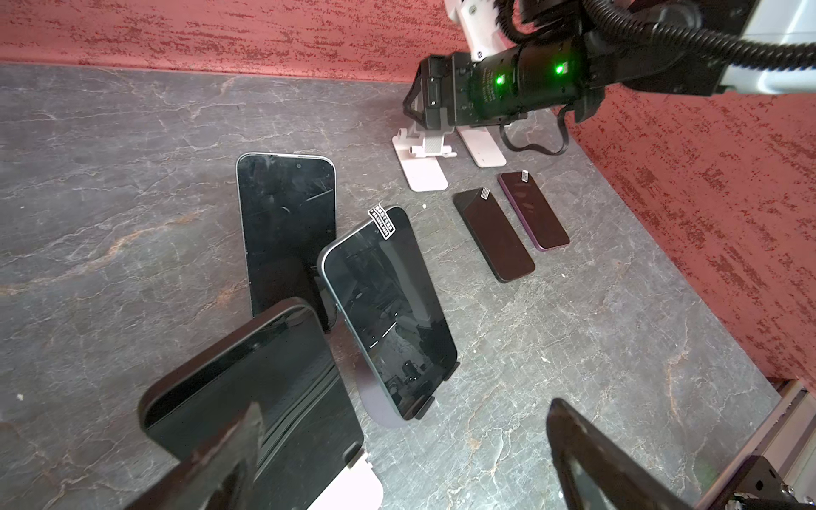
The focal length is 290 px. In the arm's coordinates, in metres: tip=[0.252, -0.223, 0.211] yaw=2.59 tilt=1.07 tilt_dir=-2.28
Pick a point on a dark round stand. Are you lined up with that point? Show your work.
Dark round stand: pixel (375, 406)
Spot straight below the gripper: (350, 439)
Error right in the image ~ 0.031 m
Error up in the image ~ 0.028 m
Image right, in the arm's axes = (cos(yaw), sin(yaw)) = (cos(2.59), sin(2.59)) = (-0.852, 0.524)
Image up, in the arm's axes = (-sin(yaw), cos(yaw)) = (-0.524, -0.852)
Move = error right * image right + error up * image up = 0.031 * (-0.852, 0.524) + 0.028 * (-0.524, -0.852) = (-0.041, -0.008) m
New position = tip + move = (0.252, -0.223) + (-0.041, -0.008) = (0.211, -0.231) m
Length of the move = sqrt((-0.041)**2 + (-0.008)**2) = 0.042 m
Lined up (within 0.02 m)? 0.042 >= 0.02, so no
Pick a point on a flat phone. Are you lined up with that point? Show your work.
Flat phone: pixel (287, 222)
Spot straight below the gripper: (350, 439)
Error right in the image ~ -0.067 m
Error up in the image ~ 0.137 m
Image right, in the arm's axes = (cos(yaw), sin(yaw)) = (cos(2.59), sin(2.59)) = (-0.852, 0.524)
Image up, in the arm's axes = (-sin(yaw), cos(yaw)) = (-0.524, -0.852)
Move = error right * image right + error up * image up = -0.067 * (-0.852, 0.524) + 0.137 * (-0.524, -0.852) = (-0.015, -0.152) m
New position = tip + move = (0.252, -0.223) + (-0.015, -0.152) = (0.237, -0.375) m
Length of the move = sqrt((-0.015)**2 + (-0.152)**2) = 0.153 m
Lined up (within 0.02 m)? 0.153 >= 0.02, so no
